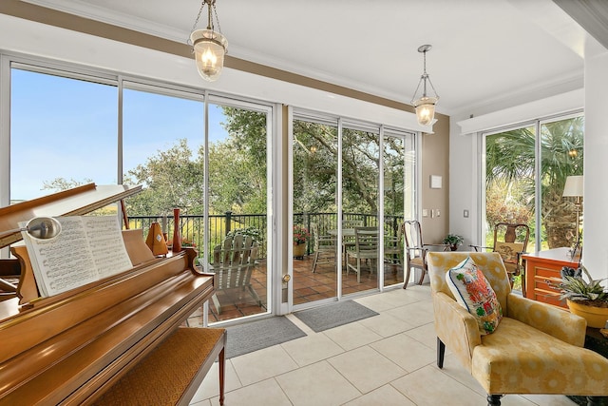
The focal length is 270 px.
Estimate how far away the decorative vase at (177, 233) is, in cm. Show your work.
Edges: (176, 207), (176, 253)
Actual size ≈ 31.7 cm
Size in pixels = 253 − 207 = 46 px
Distance from the camera = focal length × actual size ÷ size in pixels = 270 × 31.7 ÷ 46 = 186.1 cm
